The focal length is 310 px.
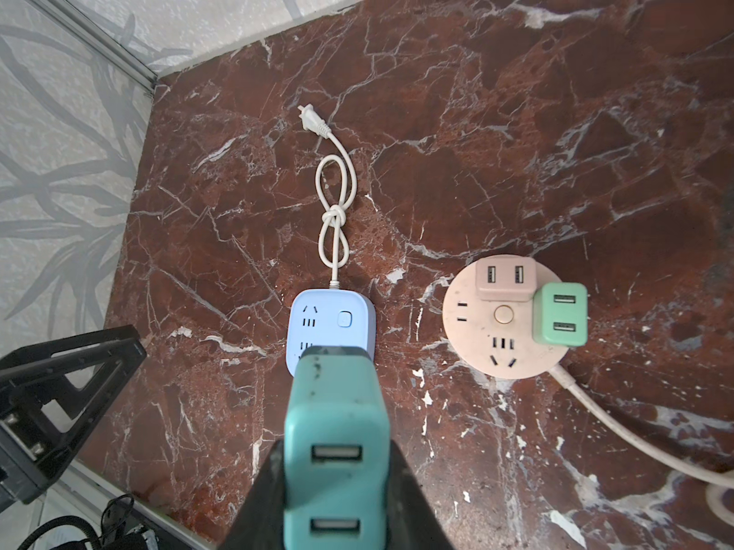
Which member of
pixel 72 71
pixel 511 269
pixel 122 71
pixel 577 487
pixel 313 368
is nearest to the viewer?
pixel 313 368

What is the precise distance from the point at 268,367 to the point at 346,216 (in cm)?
20.8

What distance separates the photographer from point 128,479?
17.19 inches

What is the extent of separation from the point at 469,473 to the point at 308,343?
19.3 centimetres

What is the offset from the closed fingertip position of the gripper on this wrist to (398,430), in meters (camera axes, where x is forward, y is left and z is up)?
(0.229, -0.042, -0.098)

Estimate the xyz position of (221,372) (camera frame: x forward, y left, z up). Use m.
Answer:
(0.412, 0.205, -0.128)

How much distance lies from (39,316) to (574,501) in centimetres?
80.2

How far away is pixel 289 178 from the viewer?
1.421 ft

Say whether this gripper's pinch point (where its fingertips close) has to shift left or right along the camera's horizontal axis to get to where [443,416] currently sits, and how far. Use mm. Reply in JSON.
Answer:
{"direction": "right", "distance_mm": 84}

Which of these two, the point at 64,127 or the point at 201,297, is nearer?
the point at 201,297

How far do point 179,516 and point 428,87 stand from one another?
24.15 inches

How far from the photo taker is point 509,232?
323mm

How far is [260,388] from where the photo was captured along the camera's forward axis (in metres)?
0.387

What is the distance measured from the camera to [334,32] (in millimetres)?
453

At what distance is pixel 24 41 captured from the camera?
462 millimetres

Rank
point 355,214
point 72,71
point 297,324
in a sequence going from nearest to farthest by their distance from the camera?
point 297,324
point 355,214
point 72,71

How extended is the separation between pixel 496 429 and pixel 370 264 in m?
0.195

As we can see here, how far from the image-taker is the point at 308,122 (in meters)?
0.415

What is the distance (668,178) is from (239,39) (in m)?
0.630

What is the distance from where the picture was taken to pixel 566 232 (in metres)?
0.308

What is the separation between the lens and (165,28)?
539mm

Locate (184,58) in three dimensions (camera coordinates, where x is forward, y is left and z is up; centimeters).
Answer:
(59.6, 37.5, 41.4)

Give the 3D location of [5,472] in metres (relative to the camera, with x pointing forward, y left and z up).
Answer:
(0.144, 0.195, -0.100)

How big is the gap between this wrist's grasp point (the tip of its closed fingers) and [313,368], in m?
0.025

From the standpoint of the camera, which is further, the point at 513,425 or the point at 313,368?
the point at 513,425

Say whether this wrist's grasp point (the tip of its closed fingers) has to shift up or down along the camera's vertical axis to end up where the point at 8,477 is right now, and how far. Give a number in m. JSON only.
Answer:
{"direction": "down", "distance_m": 0.051}

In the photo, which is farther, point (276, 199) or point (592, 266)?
point (276, 199)
